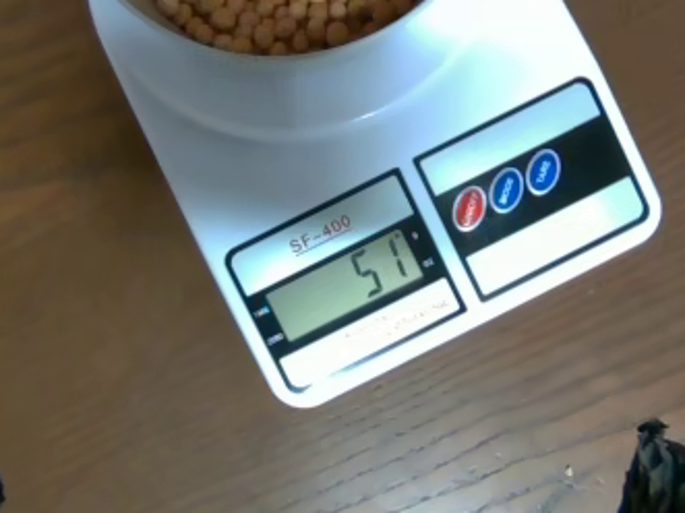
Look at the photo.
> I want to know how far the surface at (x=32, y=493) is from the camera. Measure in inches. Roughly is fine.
10 in.
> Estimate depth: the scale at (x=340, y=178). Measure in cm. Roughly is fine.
23 cm.
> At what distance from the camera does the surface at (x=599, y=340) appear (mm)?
249 mm.
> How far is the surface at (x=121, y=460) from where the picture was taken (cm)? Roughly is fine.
24 cm.
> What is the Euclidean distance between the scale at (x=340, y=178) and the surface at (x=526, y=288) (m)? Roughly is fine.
0.07 m.
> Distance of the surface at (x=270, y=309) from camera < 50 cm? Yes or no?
Yes.
